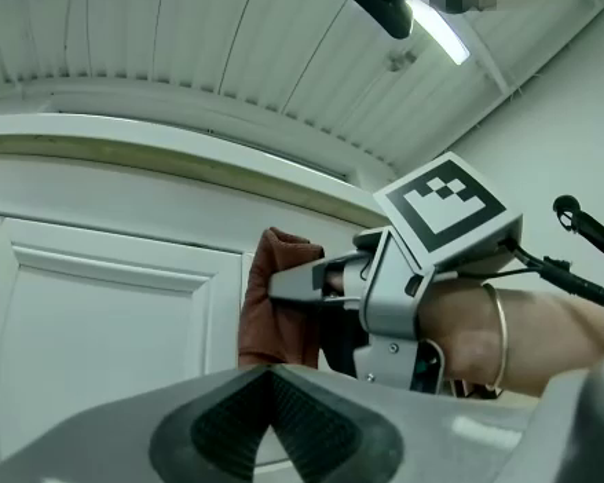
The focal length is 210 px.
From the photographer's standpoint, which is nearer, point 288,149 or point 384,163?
point 288,149

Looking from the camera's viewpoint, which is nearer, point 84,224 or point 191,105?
point 84,224

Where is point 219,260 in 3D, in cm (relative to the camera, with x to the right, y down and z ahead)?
(-9.0, 2.1, 21.3)

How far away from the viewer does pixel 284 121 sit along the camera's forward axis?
2182 mm

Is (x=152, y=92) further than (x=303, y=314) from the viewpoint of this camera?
Yes

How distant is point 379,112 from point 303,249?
260.2cm

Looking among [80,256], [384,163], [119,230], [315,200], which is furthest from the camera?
[384,163]

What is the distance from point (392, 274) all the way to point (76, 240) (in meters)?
0.275

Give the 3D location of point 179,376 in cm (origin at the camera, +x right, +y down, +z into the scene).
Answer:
(-10.8, 12.3, 14.4)

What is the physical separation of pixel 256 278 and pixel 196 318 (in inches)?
2.90

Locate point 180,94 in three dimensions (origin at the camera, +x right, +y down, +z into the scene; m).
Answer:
(-1.155, -1.551, 1.669)

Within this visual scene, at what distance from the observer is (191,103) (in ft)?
5.566

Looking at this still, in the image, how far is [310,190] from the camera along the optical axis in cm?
30.0

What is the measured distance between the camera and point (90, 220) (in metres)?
0.151

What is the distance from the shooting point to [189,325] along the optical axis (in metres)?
0.170

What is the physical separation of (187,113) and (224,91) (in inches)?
18.01

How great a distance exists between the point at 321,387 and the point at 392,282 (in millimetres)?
64

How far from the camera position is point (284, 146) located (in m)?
2.222

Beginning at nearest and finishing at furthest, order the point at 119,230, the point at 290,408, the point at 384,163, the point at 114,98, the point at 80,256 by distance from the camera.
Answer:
the point at 290,408
the point at 80,256
the point at 119,230
the point at 114,98
the point at 384,163

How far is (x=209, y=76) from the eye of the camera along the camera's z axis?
1.680 meters

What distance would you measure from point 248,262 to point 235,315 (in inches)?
2.45

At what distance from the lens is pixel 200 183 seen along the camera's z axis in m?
0.246

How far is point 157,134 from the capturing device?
0.204m
